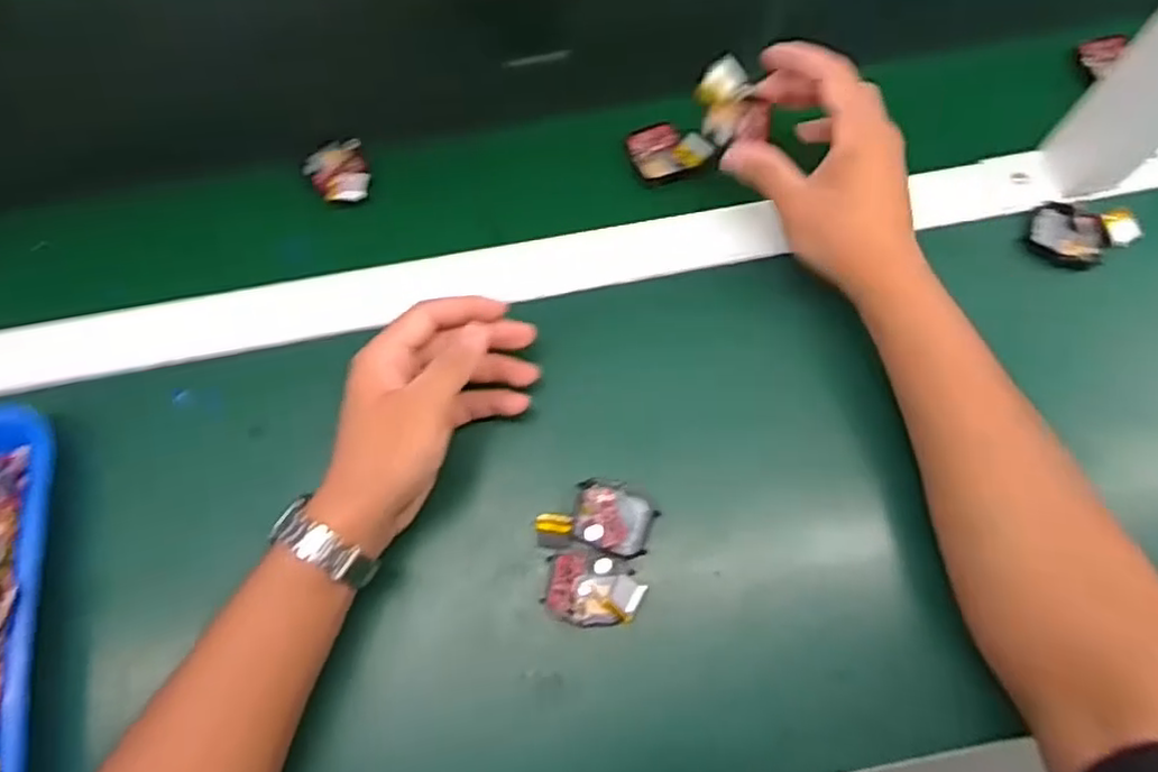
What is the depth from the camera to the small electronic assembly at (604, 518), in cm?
41.8
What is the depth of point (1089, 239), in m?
0.465
